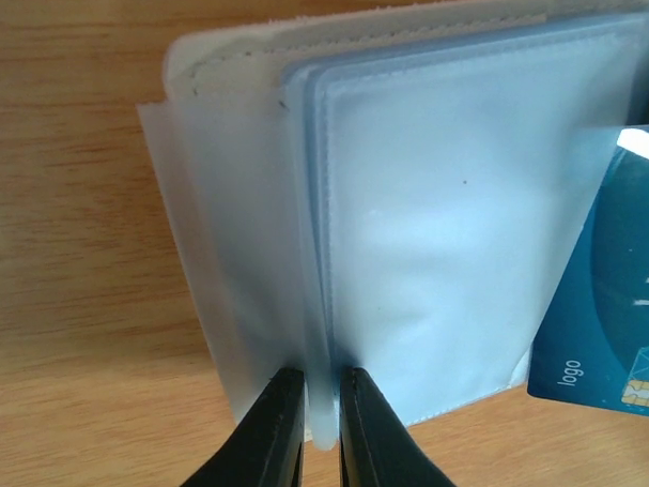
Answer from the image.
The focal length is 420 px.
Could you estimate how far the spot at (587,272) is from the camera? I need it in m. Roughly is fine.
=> 0.09 meters
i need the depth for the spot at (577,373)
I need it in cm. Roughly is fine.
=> 11 centimeters
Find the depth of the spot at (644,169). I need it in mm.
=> 76 millimeters
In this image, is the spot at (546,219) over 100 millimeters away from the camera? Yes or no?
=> no
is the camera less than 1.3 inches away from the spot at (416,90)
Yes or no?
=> no
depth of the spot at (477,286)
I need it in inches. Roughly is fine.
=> 4 inches
